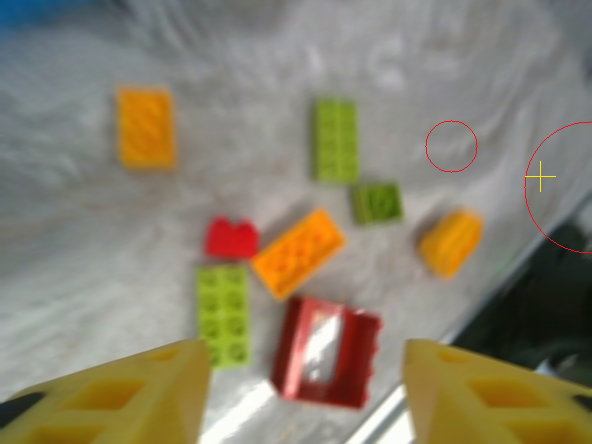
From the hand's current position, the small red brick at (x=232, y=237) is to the left.
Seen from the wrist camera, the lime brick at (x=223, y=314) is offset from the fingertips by 51 millimetres to the left.
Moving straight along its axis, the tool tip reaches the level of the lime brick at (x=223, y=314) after 113 millimetres.
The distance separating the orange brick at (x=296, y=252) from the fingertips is 159 millimetres.
